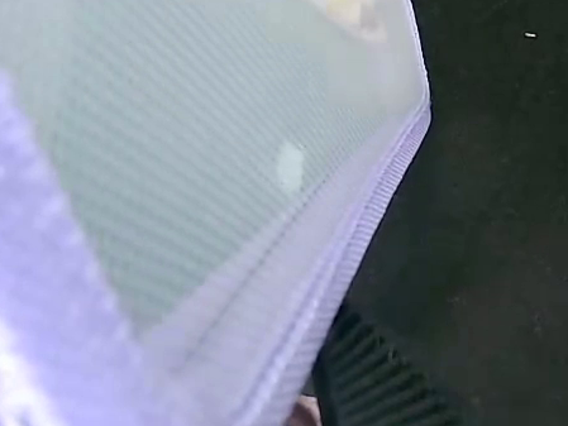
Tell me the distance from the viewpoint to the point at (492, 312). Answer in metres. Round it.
0.26 metres
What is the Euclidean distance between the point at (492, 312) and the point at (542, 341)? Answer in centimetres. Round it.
3 centimetres
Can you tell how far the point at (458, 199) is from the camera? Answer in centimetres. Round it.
24 centimetres
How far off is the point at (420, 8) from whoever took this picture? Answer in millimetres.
226 millimetres
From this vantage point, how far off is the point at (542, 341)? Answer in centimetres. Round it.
26 centimetres
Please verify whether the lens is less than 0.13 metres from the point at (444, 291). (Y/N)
N
